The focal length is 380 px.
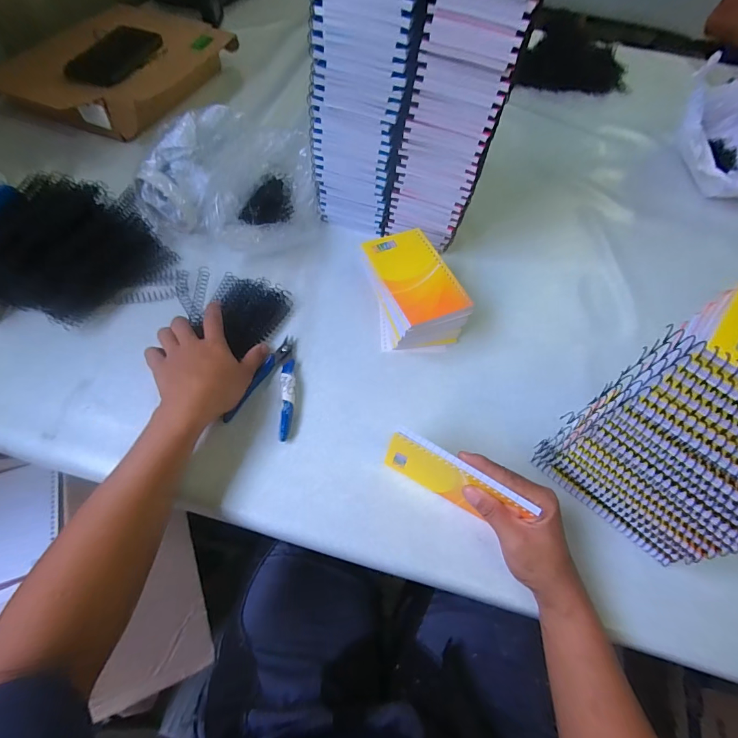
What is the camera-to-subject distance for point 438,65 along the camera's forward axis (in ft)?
1.188

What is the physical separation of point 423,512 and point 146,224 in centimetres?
49.8

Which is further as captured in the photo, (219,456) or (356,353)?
(356,353)

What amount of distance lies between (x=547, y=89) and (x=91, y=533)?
1059 mm

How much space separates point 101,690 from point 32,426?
0.280 m

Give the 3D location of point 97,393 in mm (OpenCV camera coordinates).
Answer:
(-296, 27, 415)

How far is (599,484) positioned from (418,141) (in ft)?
1.310

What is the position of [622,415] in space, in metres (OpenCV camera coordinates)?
(0.194, 0.036, 0.293)

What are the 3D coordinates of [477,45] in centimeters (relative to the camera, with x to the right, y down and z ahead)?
(9.6, -28.9, 34.0)

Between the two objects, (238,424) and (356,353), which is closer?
(238,424)

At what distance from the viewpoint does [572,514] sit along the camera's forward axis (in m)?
0.376

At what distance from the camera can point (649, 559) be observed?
358mm

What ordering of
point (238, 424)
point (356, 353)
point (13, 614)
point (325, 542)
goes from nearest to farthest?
point (13, 614)
point (325, 542)
point (238, 424)
point (356, 353)

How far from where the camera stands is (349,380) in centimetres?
44.1

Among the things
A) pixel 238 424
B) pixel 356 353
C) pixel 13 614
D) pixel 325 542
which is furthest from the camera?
pixel 356 353

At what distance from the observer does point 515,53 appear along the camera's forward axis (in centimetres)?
33.4

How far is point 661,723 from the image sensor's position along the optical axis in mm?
815

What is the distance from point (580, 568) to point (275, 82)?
934mm

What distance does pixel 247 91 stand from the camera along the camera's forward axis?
0.737 meters

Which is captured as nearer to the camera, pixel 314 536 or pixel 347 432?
pixel 314 536

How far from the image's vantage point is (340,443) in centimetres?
39.9

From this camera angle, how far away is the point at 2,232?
408 mm

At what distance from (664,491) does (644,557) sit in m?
0.097
